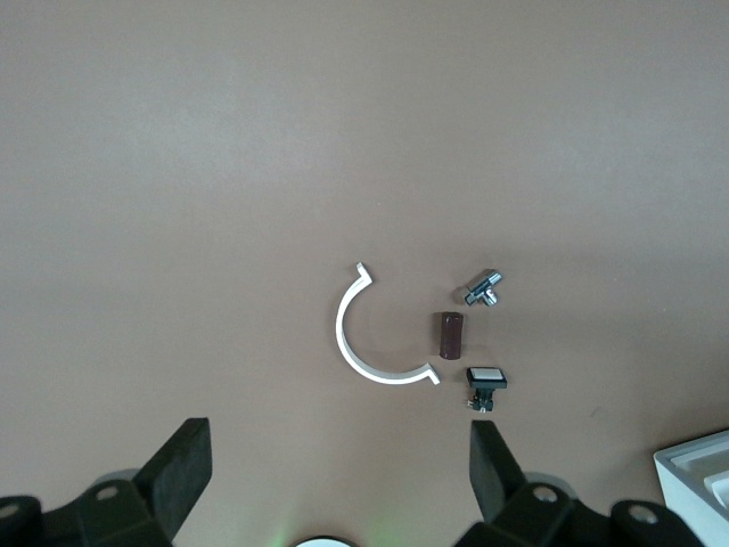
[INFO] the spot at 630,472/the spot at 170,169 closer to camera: spot at 170,169
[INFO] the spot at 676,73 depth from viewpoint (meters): 0.552
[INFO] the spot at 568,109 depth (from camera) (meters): 0.561
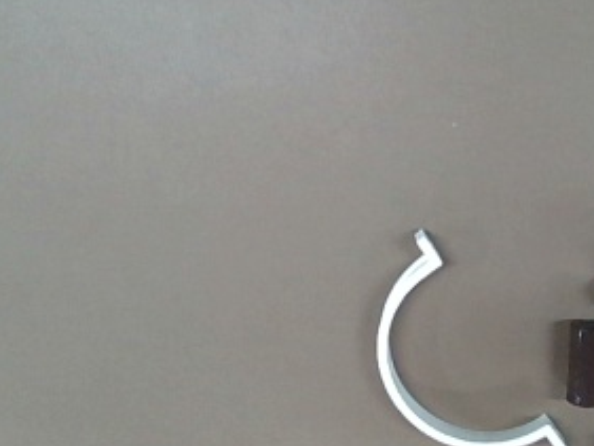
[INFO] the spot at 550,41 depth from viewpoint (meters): 0.577
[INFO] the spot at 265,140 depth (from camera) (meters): 0.624
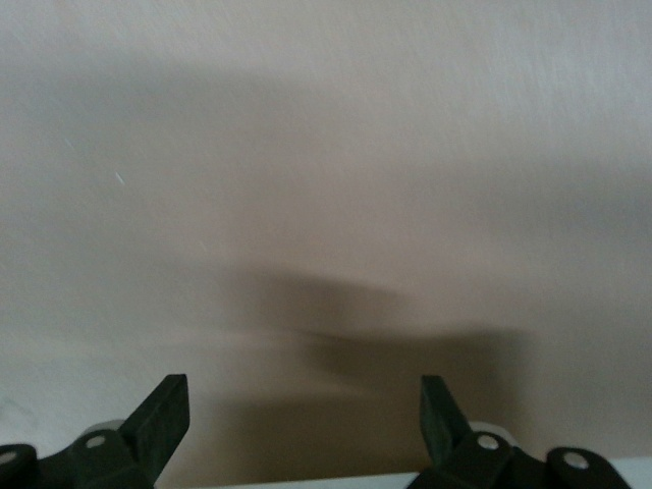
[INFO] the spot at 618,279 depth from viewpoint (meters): 0.181
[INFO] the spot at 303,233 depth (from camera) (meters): 0.182
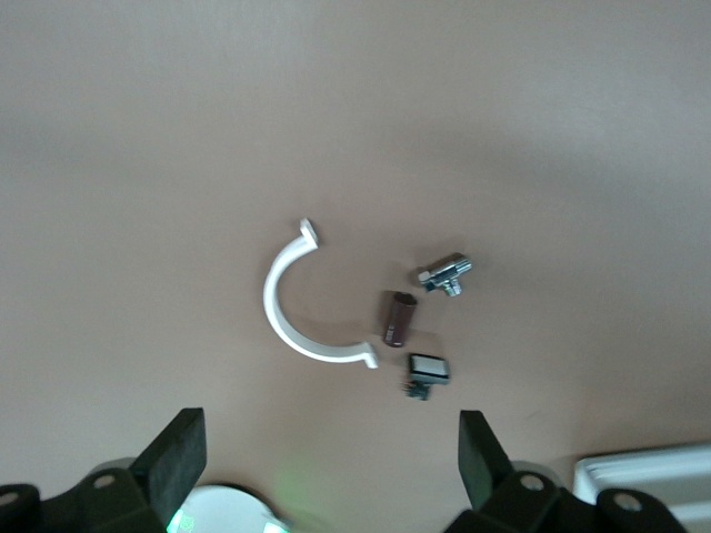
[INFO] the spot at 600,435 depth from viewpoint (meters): 0.611
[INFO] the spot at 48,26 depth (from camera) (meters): 0.391
